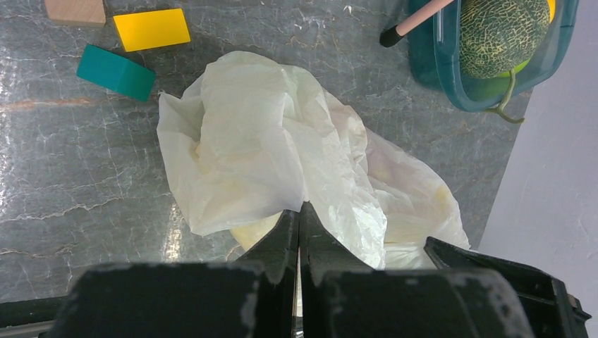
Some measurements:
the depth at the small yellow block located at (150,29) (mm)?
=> 231 mm.
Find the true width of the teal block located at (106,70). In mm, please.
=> 25 mm.
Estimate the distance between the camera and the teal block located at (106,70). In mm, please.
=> 221 mm.
